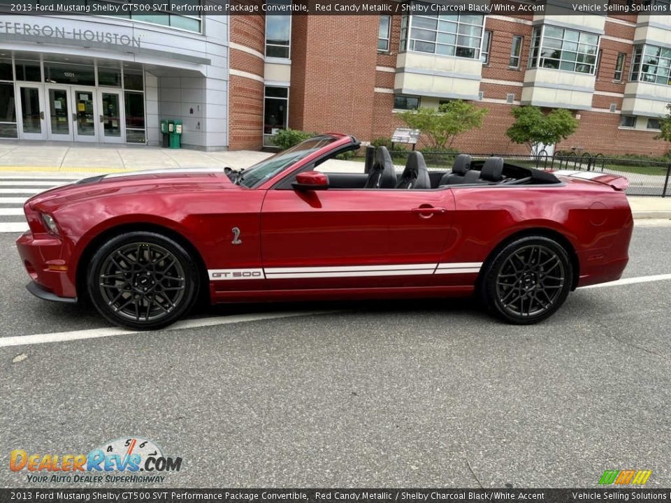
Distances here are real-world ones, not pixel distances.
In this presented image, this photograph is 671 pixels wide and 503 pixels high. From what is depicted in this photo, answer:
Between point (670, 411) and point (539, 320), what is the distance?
1402mm

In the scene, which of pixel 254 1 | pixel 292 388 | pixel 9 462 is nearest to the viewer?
pixel 9 462

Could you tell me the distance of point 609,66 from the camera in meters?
33.3

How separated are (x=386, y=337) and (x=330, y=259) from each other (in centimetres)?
75

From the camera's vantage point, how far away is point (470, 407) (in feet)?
10.2

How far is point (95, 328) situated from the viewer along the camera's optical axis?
12.9 feet

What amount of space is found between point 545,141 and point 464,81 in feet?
18.3

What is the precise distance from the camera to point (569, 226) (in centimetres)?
439

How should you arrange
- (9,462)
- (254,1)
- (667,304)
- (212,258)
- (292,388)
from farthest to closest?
(254,1) > (667,304) > (212,258) > (292,388) > (9,462)

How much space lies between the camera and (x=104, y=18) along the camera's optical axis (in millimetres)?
19391

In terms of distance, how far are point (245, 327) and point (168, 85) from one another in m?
22.2

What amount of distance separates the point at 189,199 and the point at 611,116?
36.9 meters

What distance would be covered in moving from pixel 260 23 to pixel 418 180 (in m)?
23.1

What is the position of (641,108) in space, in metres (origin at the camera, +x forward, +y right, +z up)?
(33.94, 20.16, 9.40)

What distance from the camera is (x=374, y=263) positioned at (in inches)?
163

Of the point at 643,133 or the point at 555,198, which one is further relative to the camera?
the point at 643,133

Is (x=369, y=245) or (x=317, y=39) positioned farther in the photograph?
(x=317, y=39)

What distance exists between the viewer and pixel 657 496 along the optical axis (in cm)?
243

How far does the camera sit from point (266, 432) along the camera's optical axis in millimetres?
2752

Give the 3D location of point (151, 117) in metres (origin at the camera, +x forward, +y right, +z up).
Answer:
(23.69, -8.46, 6.18)

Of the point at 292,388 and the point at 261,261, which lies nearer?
the point at 292,388

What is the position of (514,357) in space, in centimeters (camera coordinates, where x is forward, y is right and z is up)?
(383, 133, -79)

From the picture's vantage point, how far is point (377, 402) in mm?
3104
